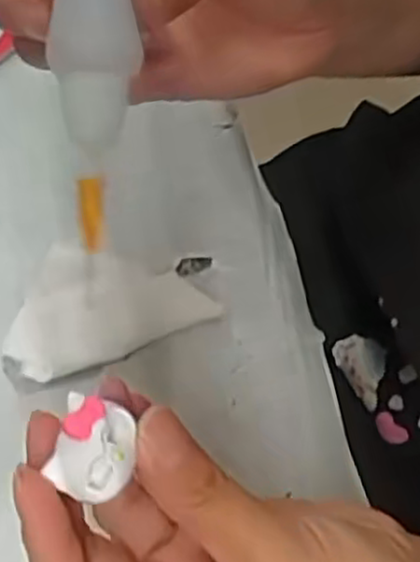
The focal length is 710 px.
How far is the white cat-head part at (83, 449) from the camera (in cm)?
17.8
